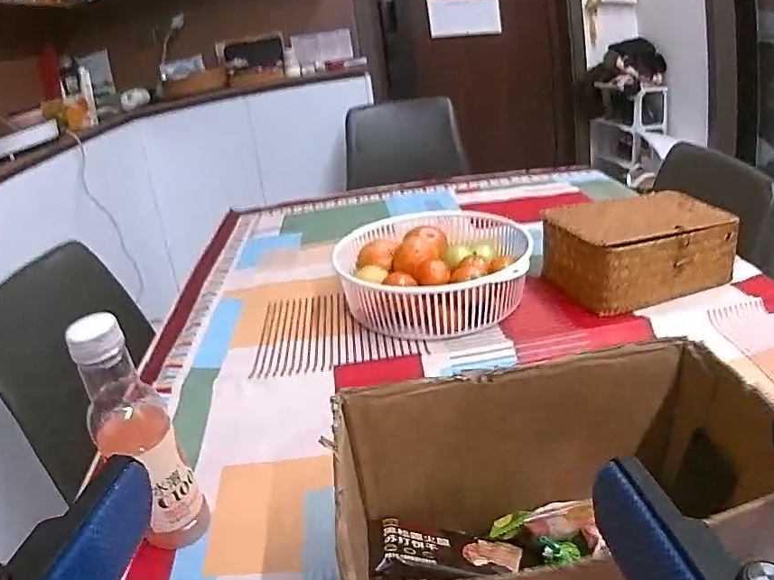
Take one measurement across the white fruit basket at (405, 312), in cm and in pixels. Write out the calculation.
Actual span: about 22.0 cm
Edge pixels: (342, 287), (528, 262)
Apparent span = sqrt((528 - 342)^2 + (287 - 262)^2) = 188 px
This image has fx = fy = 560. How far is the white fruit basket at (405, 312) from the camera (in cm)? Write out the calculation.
Distance = focal length * actual span / apparent span = 560 * 22.0 / 188 = 65.5 cm
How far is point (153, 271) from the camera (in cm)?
194.6
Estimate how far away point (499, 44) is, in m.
2.305
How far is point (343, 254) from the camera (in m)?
0.743
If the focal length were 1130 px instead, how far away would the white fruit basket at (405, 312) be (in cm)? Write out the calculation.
Distance = focal length * actual span / apparent span = 1130 * 22.0 / 188 = 132.2 cm
